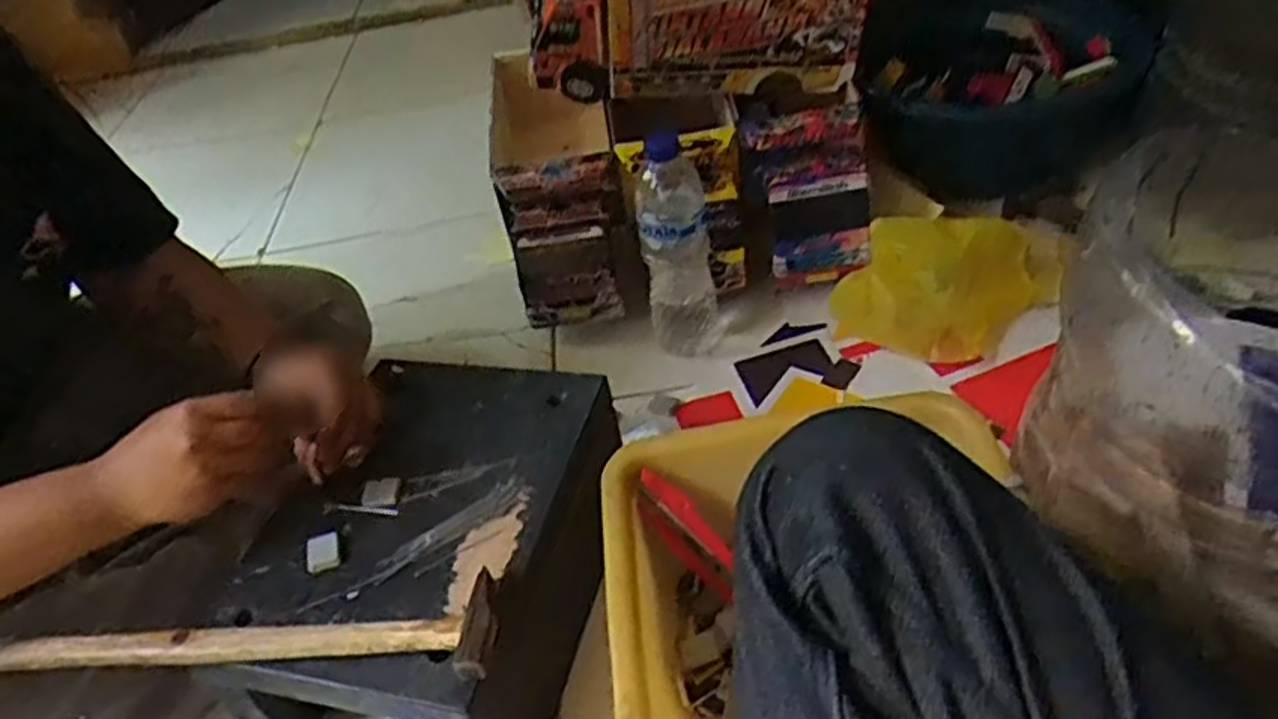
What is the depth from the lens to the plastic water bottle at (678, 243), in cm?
86.7
